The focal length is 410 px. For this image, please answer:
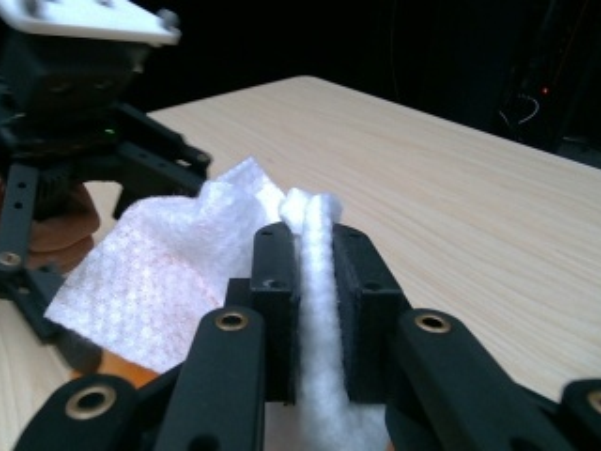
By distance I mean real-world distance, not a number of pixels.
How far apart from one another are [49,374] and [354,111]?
1.624 ft

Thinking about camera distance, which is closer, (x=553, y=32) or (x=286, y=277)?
(x=286, y=277)

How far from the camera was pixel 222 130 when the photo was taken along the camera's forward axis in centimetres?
52.4

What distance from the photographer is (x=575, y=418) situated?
53mm

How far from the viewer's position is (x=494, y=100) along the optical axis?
59.68 inches

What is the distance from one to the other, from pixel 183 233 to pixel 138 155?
0.342ft

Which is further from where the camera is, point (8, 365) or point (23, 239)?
point (8, 365)

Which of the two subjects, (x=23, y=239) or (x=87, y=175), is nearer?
(x=23, y=239)

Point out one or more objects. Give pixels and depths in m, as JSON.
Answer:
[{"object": "white wipe", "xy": [179, 269], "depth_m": 0.107}]

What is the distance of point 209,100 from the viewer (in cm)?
61.7

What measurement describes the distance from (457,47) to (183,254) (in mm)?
1591

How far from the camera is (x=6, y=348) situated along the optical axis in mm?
237

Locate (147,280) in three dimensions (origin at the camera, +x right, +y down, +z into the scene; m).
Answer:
(-0.040, 0.015, 0.104)

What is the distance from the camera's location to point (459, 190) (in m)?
0.413

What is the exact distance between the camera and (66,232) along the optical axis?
0.205 metres

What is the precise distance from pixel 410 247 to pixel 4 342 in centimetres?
29.4

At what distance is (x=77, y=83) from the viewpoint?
15.0 cm

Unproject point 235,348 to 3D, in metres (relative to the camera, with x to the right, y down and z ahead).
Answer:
(-0.010, 0.018, 0.060)
